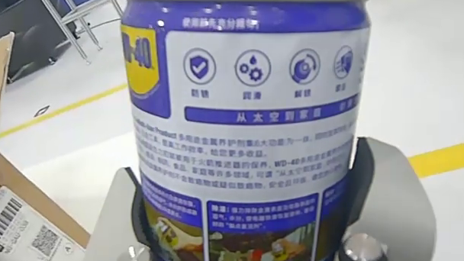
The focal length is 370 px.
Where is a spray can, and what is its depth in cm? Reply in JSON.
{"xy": [246, 31], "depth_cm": 6.8}
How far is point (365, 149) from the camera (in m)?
0.10
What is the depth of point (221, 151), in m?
0.08
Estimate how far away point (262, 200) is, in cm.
8.3
